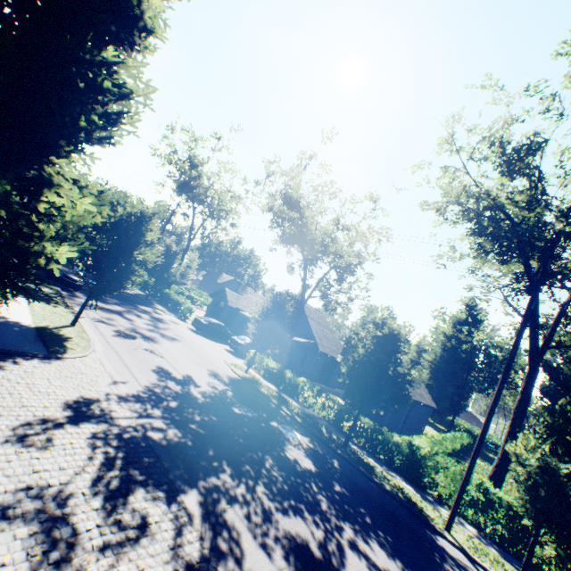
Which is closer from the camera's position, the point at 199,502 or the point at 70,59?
the point at 199,502

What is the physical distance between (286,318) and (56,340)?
11658 mm

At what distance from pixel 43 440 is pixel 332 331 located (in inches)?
1348

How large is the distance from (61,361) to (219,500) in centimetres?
662

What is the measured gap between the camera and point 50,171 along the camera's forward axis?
785 centimetres

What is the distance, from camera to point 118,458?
615cm

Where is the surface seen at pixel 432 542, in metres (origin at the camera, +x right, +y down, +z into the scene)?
(4.82, 8.46, 9.38)

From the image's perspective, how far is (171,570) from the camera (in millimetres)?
4426

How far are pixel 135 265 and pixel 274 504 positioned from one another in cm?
1051

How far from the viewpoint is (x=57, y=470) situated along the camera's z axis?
5.18 meters

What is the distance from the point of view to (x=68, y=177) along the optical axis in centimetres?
770

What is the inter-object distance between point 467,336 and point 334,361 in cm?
2858

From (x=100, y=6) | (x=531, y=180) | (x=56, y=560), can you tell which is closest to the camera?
(x=56, y=560)

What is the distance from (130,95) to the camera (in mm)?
8734

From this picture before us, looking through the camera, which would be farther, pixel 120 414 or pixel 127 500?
pixel 120 414

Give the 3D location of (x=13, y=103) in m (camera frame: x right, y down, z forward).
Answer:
(-6.46, -4.32, 6.79)

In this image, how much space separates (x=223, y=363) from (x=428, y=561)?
14.3 meters

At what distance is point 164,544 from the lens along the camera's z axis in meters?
4.78

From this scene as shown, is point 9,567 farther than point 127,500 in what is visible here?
No

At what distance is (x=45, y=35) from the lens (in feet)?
22.5

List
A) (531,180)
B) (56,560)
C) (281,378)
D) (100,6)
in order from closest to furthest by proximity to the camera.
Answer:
(56,560)
(100,6)
(531,180)
(281,378)

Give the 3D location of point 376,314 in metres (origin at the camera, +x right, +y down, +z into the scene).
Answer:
(5.02, 1.61, 15.82)

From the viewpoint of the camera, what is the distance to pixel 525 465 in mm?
9922
